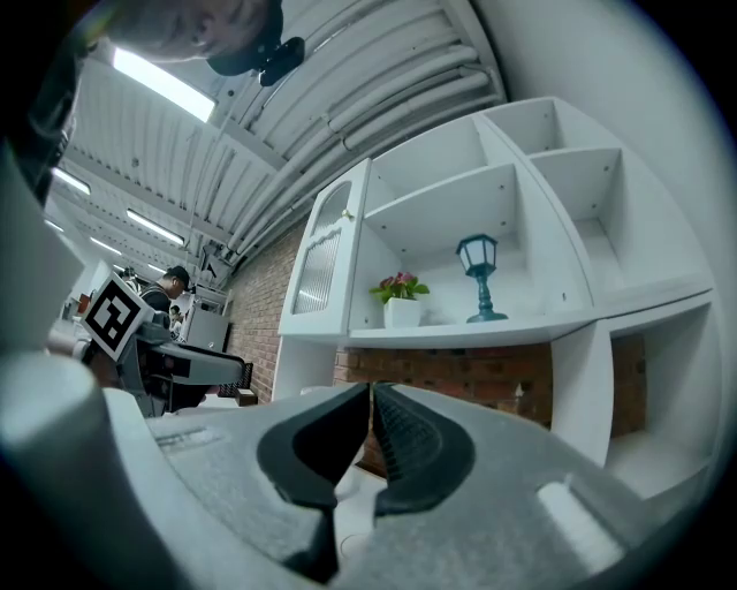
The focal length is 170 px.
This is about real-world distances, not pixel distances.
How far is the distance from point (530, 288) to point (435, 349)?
33.0cm

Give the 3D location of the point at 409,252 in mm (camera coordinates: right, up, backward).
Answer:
(135, 141, -590)

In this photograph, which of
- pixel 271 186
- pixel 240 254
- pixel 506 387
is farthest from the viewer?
pixel 240 254

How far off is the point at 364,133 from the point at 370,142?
12.8cm

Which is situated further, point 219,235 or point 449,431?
point 219,235

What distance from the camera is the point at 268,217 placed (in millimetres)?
1665

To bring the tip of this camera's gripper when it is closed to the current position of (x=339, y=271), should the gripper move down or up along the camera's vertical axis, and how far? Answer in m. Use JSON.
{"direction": "up", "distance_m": 0.106}

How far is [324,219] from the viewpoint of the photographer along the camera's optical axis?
0.607m

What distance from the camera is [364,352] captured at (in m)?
0.686

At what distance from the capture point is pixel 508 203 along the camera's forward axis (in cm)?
33.7

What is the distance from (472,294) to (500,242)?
0.184m

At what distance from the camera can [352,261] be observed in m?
0.405

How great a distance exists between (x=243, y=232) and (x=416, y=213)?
2.454 metres

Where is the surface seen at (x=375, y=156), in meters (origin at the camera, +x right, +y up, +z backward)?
(0.040, 1.022, -1.098)

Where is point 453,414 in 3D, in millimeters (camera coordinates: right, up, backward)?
(36, -53, -63)

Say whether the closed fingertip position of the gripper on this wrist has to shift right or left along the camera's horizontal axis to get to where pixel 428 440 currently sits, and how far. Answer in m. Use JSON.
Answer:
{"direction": "right", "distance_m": 0.030}

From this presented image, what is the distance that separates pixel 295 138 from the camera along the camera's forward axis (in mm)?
1240

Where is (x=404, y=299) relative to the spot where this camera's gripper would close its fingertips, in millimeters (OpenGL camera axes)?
(82, 41, -267)

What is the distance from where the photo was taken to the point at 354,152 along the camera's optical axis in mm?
1105

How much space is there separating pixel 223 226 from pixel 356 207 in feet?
10.783

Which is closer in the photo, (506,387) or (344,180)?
(506,387)

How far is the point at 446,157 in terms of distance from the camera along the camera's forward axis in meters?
0.512

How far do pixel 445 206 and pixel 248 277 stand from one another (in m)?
2.774

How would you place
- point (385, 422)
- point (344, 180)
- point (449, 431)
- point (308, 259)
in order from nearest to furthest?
point (449, 431), point (385, 422), point (308, 259), point (344, 180)

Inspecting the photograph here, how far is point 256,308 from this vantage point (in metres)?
1.618

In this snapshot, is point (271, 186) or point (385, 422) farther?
point (271, 186)

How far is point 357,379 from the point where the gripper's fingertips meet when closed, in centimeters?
62.7
